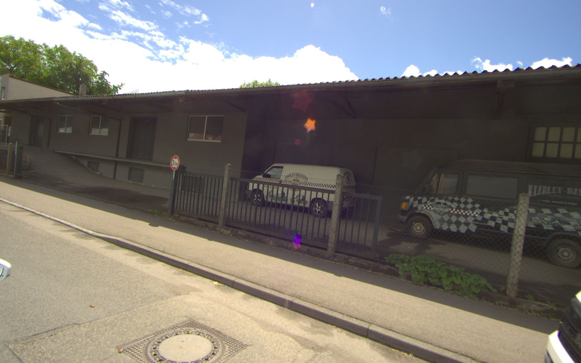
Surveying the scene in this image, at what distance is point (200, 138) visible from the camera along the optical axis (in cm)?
1535

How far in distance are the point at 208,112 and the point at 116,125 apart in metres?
8.65

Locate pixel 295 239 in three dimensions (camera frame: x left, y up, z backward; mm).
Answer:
(-76, -1083, -6785)

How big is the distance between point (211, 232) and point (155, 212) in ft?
10.1

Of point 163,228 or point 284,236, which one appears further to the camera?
point 163,228

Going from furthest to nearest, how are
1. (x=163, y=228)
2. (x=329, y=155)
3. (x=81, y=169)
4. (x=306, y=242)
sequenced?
1. (x=81, y=169)
2. (x=329, y=155)
3. (x=163, y=228)
4. (x=306, y=242)

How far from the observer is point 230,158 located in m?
14.2

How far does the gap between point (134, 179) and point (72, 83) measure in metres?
28.6

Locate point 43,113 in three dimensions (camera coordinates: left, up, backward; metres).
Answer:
(18.91, 5.56, -22.75)

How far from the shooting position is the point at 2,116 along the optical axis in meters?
29.8

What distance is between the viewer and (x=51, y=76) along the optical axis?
36.2 m

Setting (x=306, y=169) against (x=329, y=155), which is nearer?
(x=306, y=169)

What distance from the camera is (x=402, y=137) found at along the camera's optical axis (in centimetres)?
1169

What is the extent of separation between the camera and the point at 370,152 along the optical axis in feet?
40.4

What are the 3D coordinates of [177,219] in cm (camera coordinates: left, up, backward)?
(320, -80, -839)

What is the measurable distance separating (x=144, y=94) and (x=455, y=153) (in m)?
12.0

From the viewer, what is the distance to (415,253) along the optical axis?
6928mm

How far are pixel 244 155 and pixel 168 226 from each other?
6.69m

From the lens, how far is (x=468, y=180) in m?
8.30

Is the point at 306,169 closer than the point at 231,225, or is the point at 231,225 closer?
the point at 231,225

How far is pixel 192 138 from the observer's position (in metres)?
16.1

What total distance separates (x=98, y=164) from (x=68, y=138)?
4924 mm

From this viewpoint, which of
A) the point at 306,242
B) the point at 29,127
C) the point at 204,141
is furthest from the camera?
the point at 29,127
